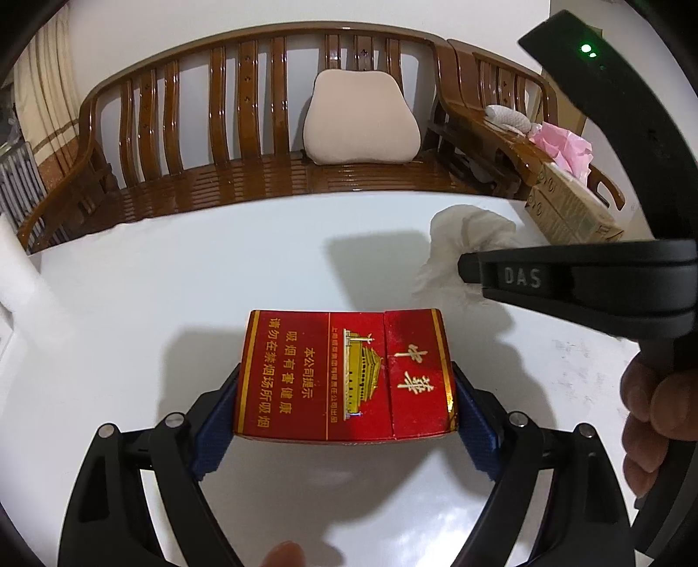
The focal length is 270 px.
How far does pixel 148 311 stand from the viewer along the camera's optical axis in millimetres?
179

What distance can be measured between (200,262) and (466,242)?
0.216m

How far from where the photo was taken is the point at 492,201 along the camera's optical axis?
30.9cm

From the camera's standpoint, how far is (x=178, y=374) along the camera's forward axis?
149 millimetres

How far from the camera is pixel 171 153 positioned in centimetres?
83.1

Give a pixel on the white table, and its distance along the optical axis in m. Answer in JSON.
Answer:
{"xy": [175, 284], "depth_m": 0.200}

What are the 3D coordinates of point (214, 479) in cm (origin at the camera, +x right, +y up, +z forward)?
(-7.4, -10.4, 11.0)

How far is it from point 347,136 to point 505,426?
0.919 m

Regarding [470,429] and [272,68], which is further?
[272,68]

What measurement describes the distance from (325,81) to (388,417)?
103.6cm

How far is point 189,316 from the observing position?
18.0 cm

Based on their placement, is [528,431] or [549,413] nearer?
[528,431]

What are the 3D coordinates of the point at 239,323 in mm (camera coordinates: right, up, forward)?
(-76, -22, 178)

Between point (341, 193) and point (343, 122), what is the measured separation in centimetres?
65.8

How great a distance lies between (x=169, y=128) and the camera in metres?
0.765

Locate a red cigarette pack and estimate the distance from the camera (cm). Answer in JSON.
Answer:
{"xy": [345, 375], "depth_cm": 9.9}

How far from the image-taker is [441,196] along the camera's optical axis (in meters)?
0.304

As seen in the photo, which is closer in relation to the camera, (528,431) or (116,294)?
(528,431)

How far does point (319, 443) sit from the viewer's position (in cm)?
8.7

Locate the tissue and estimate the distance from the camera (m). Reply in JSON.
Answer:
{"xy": [463, 236], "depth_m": 0.144}
